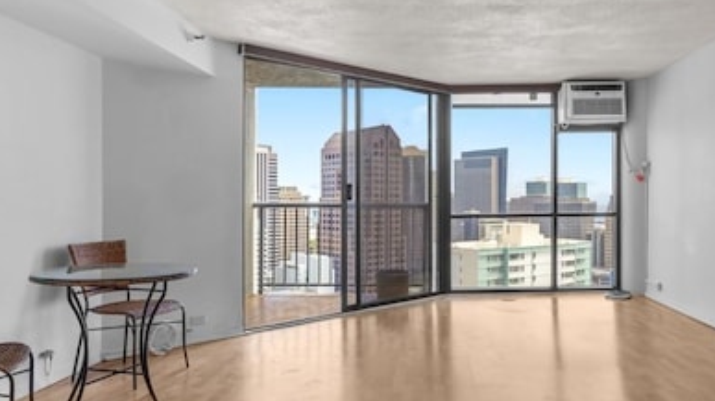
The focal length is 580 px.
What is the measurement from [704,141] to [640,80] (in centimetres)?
162

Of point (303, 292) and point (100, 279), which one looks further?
point (303, 292)

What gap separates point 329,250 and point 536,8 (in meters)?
3.43

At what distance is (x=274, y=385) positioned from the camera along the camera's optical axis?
3.56 m

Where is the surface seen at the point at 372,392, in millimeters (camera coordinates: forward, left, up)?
(3331, -95, -1107)

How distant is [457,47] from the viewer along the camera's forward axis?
4815 millimetres

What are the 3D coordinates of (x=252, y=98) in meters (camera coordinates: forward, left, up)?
(6.86, 1.17, 1.16)

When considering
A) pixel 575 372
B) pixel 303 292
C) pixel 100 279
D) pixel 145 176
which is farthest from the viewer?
pixel 303 292

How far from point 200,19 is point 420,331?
2.94 m

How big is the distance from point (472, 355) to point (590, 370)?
0.83m

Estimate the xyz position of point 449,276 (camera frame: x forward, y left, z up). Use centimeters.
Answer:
(661, -109, -88)

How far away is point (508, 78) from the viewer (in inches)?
241

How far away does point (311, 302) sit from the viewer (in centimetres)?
646

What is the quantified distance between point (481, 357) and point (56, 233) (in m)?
2.88

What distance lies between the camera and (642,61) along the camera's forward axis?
5.28 metres

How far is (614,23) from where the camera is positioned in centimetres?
407

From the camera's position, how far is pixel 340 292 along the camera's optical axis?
576 cm

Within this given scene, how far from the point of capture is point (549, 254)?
21.5 feet

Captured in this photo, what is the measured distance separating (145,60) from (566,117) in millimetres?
4158

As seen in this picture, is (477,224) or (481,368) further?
(477,224)

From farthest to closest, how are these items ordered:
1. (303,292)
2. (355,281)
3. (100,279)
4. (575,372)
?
(303,292) > (355,281) > (575,372) > (100,279)

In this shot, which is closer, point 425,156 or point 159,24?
point 159,24

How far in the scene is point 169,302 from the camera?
12.6 ft
